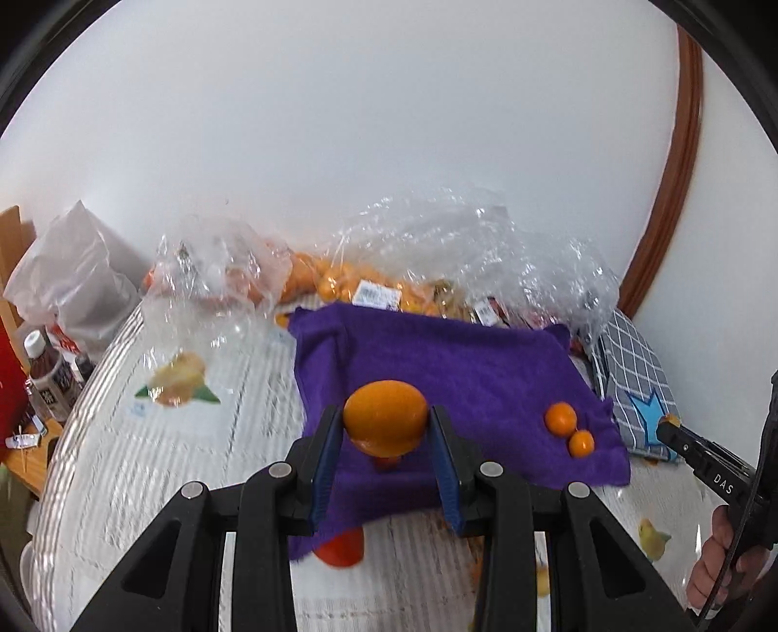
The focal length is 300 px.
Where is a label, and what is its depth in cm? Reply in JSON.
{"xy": [371, 295], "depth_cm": 38.6}
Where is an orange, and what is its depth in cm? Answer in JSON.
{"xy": [560, 415], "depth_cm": 28.2}
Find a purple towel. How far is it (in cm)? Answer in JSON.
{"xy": [495, 380], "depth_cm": 34.4}
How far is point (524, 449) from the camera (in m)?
0.266
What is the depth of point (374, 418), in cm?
11.2
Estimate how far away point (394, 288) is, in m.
0.396
